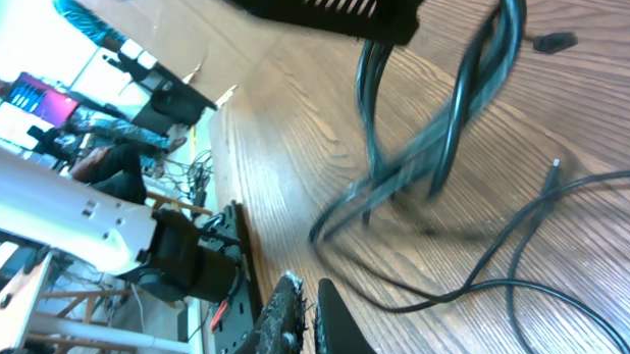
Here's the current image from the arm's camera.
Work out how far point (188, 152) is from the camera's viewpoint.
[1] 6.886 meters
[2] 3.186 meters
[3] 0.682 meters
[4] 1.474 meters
[2] 3.186 meters

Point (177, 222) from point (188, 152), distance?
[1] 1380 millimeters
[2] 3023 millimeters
[2] 3023 millimeters

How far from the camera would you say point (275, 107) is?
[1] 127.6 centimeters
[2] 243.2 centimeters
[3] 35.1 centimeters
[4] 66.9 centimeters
[4] 66.9 centimeters

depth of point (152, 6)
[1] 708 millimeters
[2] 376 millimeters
[1] 708 millimeters

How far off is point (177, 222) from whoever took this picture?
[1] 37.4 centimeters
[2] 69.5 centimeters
[1] 37.4 centimeters

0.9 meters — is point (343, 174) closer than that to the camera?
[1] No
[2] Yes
[2] Yes

